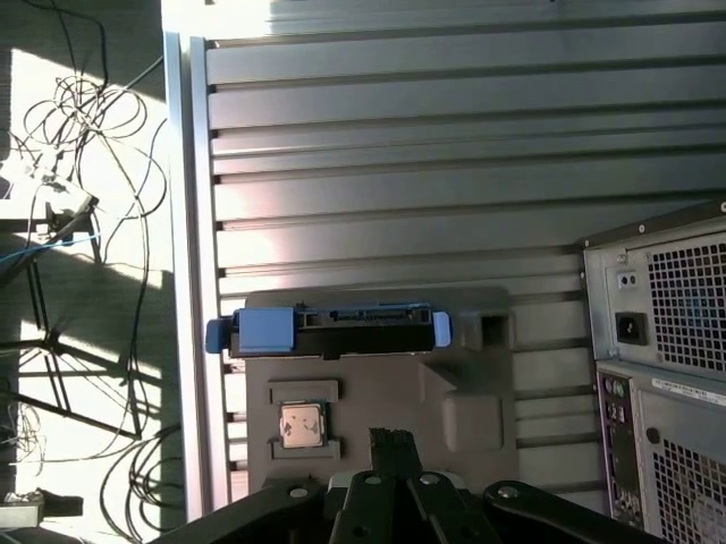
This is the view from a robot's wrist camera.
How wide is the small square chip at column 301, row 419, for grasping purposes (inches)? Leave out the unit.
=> 1.3
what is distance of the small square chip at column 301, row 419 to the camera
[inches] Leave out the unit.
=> 13.8
